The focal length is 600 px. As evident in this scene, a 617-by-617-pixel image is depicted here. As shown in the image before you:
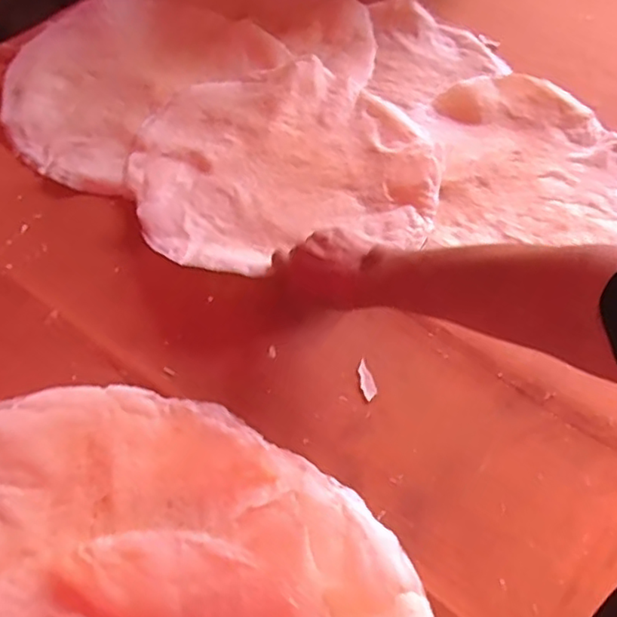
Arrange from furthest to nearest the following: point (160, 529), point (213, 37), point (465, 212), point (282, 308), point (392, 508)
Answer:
point (213, 37) > point (465, 212) > point (282, 308) > point (392, 508) > point (160, 529)

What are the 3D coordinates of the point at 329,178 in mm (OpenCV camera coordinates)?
(24, -153, 711)

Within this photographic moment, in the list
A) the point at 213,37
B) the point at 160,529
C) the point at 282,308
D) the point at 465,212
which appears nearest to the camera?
the point at 160,529

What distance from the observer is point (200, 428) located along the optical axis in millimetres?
520

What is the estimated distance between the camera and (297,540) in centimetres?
47.1

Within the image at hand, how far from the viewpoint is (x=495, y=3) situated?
37.17 inches

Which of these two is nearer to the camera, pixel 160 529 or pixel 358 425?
pixel 160 529

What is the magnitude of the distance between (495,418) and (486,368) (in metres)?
0.050

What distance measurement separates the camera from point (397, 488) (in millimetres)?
542

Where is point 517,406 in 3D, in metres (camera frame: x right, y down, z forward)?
(0.205, 0.096, 0.590)

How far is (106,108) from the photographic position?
0.749 metres

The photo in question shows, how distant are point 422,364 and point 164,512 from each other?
0.919 feet

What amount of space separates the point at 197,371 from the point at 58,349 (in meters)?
0.139

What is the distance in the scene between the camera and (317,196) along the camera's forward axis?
699mm

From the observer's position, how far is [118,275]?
63.9cm

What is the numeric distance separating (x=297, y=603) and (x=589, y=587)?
0.248m

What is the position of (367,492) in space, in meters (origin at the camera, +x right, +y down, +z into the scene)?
(0.053, 0.165, 0.538)

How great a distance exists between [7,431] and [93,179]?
30.9 cm

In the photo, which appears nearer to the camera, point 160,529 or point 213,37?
point 160,529

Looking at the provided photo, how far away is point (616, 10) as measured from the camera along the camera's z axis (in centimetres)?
97.6

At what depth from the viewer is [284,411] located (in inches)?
22.46

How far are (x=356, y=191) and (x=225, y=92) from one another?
0.720 feet

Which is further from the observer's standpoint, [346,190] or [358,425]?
[346,190]
